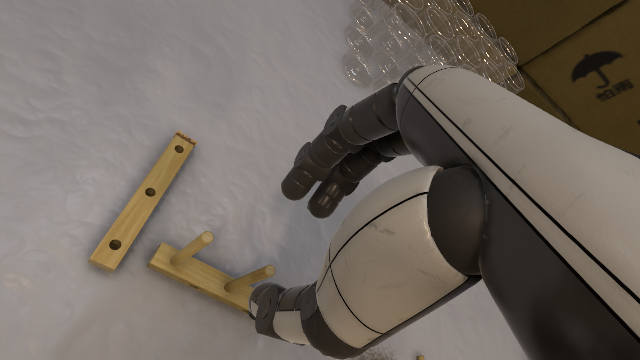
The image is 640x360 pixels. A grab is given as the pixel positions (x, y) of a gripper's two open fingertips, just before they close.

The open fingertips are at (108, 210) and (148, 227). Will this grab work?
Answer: No

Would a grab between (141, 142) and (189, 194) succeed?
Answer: Yes

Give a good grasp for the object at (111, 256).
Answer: [[124, 184], [169, 208]]

